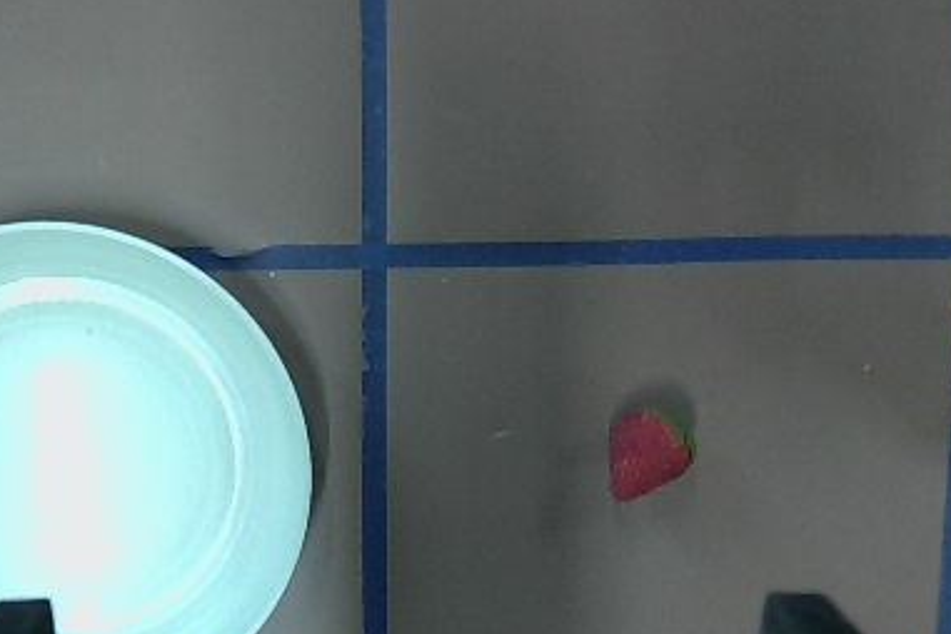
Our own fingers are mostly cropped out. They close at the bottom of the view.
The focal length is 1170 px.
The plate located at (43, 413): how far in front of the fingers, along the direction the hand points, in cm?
about 29.8 centimeters
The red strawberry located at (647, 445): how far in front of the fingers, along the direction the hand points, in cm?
about 29.4 centimeters
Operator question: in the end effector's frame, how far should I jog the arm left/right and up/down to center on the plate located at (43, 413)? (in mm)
left 129 millimeters / down 53 millimeters
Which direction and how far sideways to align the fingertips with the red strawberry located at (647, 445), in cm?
right 10.9 centimeters
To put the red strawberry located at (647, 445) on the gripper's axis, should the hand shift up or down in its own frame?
down
